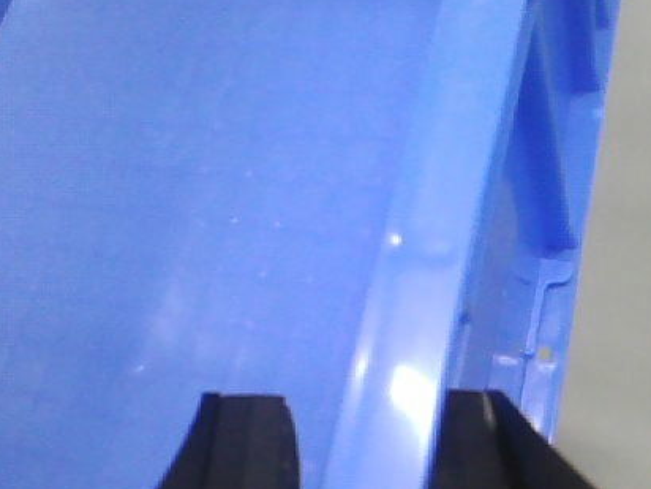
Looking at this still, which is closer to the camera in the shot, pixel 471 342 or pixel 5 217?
pixel 471 342

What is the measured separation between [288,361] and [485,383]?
0.071m

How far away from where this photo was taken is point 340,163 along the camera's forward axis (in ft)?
1.041

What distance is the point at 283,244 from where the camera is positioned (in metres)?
0.311

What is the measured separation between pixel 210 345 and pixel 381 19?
15.6cm

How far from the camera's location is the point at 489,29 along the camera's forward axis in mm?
128

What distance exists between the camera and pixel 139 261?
329mm

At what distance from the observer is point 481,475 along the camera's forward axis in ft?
0.313

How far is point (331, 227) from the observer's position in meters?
0.307

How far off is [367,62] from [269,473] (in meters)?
0.260

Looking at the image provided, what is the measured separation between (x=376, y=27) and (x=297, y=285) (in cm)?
11.9

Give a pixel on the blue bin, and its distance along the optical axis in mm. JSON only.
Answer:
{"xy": [187, 228], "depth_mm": 329}

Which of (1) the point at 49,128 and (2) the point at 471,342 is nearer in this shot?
(2) the point at 471,342

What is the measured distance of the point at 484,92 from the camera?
0.121 meters

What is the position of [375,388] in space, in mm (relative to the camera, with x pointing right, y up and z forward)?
(7, -21, 116)

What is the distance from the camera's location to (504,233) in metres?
0.243

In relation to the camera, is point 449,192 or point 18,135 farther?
point 18,135

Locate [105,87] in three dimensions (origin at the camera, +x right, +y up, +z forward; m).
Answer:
(-0.103, 0.074, 0.369)
